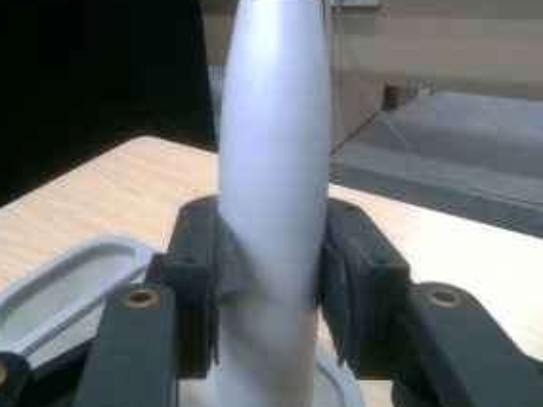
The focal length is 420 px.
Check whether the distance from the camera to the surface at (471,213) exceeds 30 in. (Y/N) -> Y.
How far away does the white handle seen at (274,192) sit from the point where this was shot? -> 3 in.
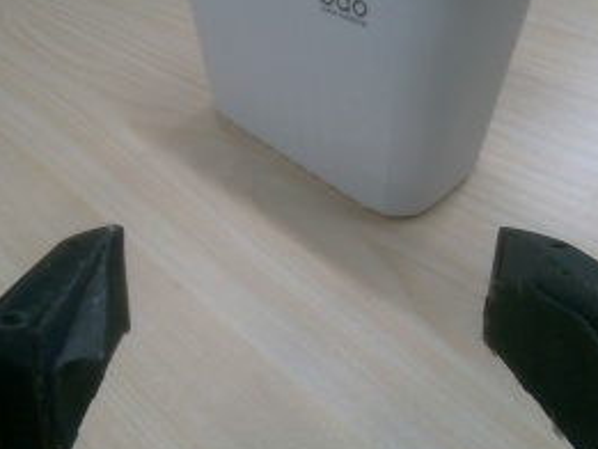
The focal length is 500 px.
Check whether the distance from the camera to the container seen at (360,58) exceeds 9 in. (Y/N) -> N.
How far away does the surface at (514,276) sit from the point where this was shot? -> 4 in.
